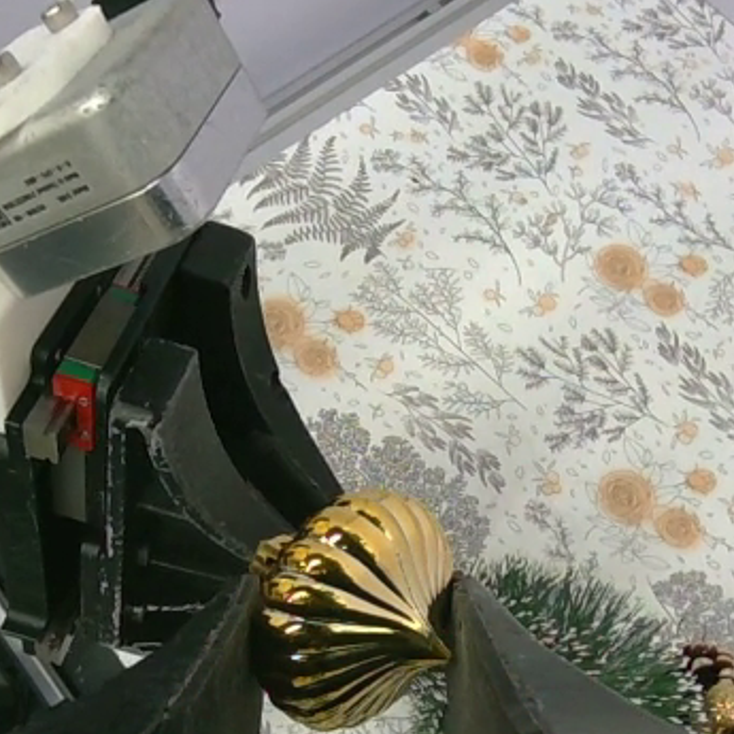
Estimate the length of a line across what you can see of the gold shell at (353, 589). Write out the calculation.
Real size ≈ 3.9 cm
Edges: (353, 494), (353, 724)
Size in the image = 724 − 494 = 230 px
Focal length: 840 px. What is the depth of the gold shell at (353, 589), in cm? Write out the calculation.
Distance from the camera = focal length × real size ÷ size in the image = 840 × 3.9 ÷ 230 = 14.2 cm
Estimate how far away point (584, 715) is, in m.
0.084
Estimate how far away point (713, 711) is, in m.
0.242
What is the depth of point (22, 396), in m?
0.157
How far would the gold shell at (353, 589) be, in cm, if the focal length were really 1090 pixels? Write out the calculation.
Distance from the camera = focal length × real size ÷ size in the image = 1090 × 3.9 ÷ 230 = 18.5 cm
